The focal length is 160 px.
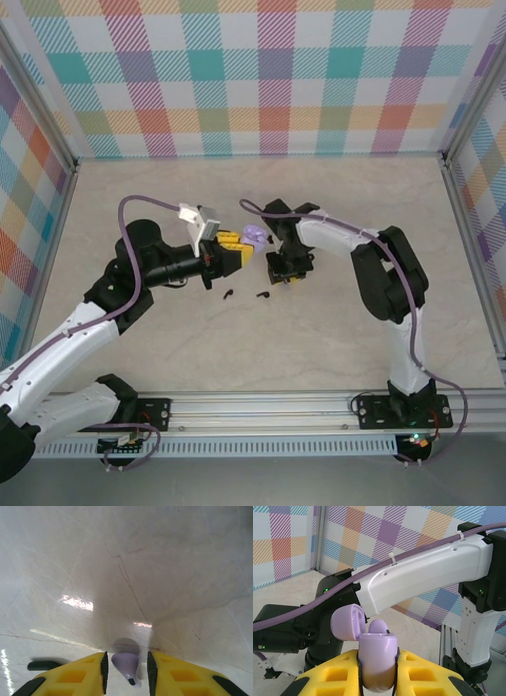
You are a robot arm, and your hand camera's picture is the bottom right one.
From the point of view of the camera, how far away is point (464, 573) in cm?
20.7

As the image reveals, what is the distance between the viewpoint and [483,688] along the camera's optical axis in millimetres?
494

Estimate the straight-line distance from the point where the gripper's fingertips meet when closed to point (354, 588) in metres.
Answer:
0.112

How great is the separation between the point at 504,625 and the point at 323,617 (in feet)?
2.502

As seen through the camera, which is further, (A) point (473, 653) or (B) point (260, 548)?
(B) point (260, 548)

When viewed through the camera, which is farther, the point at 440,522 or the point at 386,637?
the point at 440,522

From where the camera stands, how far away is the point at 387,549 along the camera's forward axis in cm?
71.3

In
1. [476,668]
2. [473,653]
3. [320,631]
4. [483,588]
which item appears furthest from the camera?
[476,668]

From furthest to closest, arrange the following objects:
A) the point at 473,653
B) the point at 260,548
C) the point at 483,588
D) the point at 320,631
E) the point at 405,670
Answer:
the point at 260,548, the point at 473,653, the point at 483,588, the point at 320,631, the point at 405,670

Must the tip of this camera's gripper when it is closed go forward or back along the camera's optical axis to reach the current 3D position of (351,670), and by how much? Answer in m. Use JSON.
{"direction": "back", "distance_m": 0.025}

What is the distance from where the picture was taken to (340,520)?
0.737 m

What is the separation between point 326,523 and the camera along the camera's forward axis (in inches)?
30.19

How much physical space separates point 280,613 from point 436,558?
22.0cm

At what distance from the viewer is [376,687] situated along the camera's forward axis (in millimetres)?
74

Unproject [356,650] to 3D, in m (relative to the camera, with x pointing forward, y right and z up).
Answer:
(0.089, -0.012, -0.028)

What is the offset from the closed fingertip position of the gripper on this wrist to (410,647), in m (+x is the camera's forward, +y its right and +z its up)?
(0.465, 0.119, -0.132)

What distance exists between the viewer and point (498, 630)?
2.160 ft

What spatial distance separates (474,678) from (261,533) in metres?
0.800

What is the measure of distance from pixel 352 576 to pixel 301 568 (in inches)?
27.73

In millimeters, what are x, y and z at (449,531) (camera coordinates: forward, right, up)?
(595, 280, 272)

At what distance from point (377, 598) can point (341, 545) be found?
67.8 centimetres

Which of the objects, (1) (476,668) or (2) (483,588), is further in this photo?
(1) (476,668)

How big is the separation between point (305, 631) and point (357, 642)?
31.5 cm

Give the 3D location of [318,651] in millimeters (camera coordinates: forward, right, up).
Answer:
(235, -89, -75)

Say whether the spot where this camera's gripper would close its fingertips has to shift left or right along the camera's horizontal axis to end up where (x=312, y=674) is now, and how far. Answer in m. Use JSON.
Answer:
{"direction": "left", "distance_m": 0.028}

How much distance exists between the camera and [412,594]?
0.214 metres

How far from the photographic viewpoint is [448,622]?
744mm
